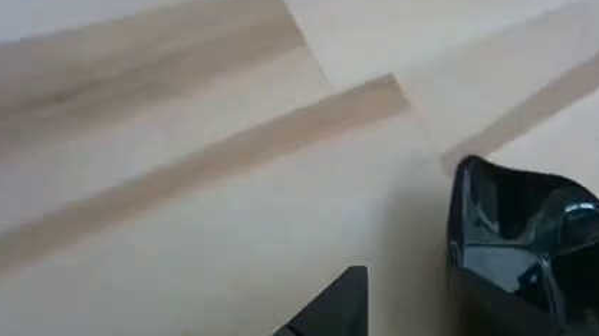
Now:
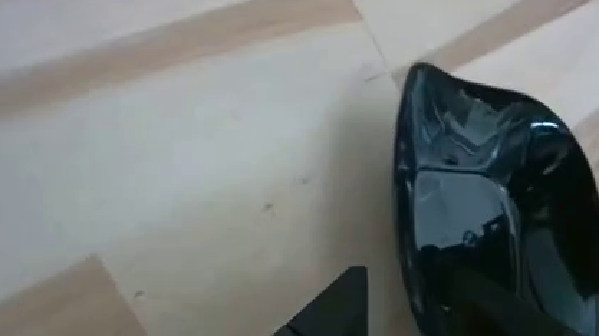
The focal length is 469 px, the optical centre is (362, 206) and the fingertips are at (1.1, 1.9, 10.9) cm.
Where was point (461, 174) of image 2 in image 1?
[506, 248]
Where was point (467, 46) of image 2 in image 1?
[506, 128]
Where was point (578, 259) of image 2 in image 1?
out of view
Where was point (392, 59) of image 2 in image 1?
[440, 144]
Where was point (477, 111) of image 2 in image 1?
[519, 194]
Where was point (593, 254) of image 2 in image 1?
out of view
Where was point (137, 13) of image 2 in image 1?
[225, 121]
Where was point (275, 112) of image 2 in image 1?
[338, 199]
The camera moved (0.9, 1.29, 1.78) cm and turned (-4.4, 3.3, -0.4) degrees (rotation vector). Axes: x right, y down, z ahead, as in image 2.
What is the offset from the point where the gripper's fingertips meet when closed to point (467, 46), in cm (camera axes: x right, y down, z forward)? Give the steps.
Match in image 1: (506, 128)
Lens distortion: small
Corrected for the turn = (506, 128) rotated by (4.4, -3.3, 0.4) degrees = (480, 93)
Parallax in y = 93 − 46 = 47 px
Pixels from centre = 93 − 206 = -113 px
Depth = (focal length × move down − pixels from centre × move ahead) / parallax = (469 × 1.29 − (-113) × 1.78) / 47 = (605.01 − (-201.14)) / 47 = 806.15 / 47 = 17.2 cm
Right of the camera = (x − centre x) × depth / focal length = (467 − 362) × 17.2 / 469 = 3.9 cm
Down from the camera = (y − centre y) × depth / focal length = (46 − 206) × 17.2 / 469 = -5.9 cm
Offset = (right, down, depth) − fingertips = (3.9, -5.9, 17.2) − (1.1, 1.9, 10.9) = (2.8, -7.8, 6.3) cm
Would closing now pinch that exact spot? no
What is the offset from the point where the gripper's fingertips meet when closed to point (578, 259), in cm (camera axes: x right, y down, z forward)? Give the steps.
Match in image 1: out of view, so can't triangulate
Estimated depth ≈ 15.1 cm
Right of the camera = (x − centre x) × depth / focal length = (578 − 362) × 15.1 / 469 = 7.0 cm
Down from the camera = (y − centre y) × depth / focal length = (259 − 206) × 15.1 / 469 = 1.7 cm
Offset = (right, down, depth) − fingertips = (7.0, 1.7, 15.1) − (1.1, 1.9, 10.9) = (5.9, -0.2, 4.2) cm
Would closing now pinch that exact spot? no
